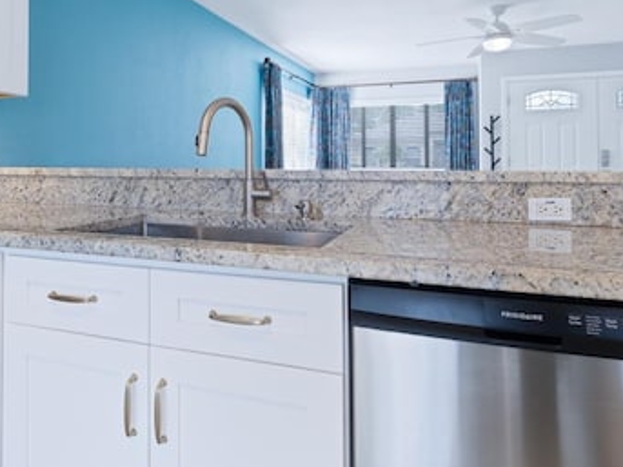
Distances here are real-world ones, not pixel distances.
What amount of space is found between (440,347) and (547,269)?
0.23 m

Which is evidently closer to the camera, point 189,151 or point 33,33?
point 33,33

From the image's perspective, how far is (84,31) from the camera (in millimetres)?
2646

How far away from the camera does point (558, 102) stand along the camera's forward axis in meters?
5.89

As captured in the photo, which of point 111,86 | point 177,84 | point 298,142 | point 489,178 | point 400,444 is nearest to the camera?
point 400,444

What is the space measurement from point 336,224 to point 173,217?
0.60m

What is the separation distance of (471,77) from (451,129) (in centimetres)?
69

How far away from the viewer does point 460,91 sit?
269 inches

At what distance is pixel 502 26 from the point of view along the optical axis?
4.19 meters

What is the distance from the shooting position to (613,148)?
19.1 ft

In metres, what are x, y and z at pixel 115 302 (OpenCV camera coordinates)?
(-0.45, 0.16, 1.27)

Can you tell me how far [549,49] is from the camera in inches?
231

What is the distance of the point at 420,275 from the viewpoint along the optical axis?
106 centimetres

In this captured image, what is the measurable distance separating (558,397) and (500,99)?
5.55 m

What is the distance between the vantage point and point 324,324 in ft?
3.70

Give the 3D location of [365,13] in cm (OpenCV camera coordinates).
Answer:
(43, -178, 444)

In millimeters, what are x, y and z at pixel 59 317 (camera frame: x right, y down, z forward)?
(-616, 202, 1326)

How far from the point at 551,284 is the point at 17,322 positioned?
1.21m

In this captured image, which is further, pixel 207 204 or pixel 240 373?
pixel 207 204

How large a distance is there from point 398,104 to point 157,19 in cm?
442

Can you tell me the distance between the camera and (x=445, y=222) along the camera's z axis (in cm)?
171

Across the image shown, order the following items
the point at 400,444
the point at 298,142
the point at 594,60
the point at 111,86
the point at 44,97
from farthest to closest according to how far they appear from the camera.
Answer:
the point at 298,142, the point at 594,60, the point at 111,86, the point at 44,97, the point at 400,444
